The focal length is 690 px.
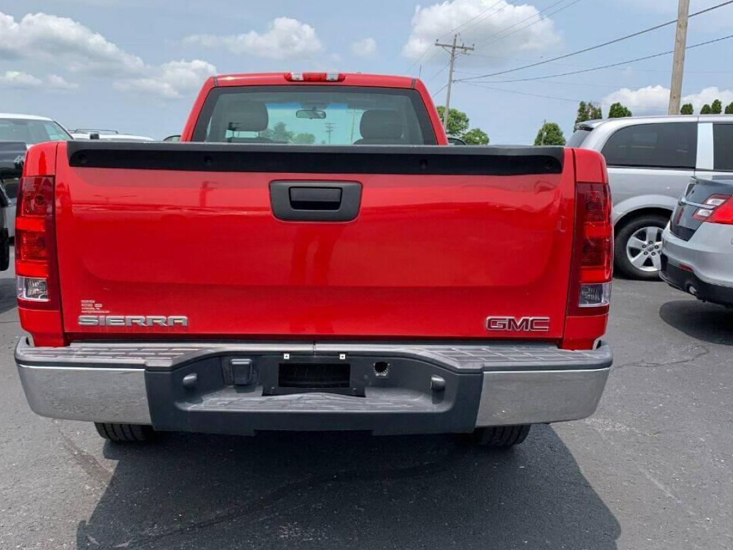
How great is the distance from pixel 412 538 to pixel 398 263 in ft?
3.77

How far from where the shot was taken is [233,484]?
3.14 meters

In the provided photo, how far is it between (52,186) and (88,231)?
0.20 meters

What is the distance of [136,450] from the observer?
3.45m

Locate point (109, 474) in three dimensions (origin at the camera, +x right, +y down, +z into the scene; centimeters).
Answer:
(-122, 94, 318)

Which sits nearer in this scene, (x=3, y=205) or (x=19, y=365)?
(x=19, y=365)

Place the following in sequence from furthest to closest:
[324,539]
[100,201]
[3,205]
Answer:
[3,205] > [324,539] > [100,201]

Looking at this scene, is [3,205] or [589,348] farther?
[3,205]

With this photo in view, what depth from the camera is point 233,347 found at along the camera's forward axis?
2389 millimetres

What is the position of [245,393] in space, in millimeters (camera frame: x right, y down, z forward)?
(-430, 418, 2413)

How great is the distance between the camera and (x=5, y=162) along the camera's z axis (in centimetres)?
644

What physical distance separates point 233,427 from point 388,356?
0.59 m

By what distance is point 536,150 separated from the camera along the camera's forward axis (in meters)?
2.42

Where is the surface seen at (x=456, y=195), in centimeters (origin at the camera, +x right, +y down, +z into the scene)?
(31, -28, 242)

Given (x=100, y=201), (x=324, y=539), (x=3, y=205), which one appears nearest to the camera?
(x=100, y=201)

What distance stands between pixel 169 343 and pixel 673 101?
60.1 feet

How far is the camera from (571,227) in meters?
2.47

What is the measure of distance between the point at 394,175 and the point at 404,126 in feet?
6.71

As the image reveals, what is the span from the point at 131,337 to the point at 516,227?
56.1 inches

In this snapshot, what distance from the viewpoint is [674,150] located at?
8376 millimetres

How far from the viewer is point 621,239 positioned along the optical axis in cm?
844

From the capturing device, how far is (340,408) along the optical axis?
2334mm

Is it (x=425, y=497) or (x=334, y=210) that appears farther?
(x=425, y=497)
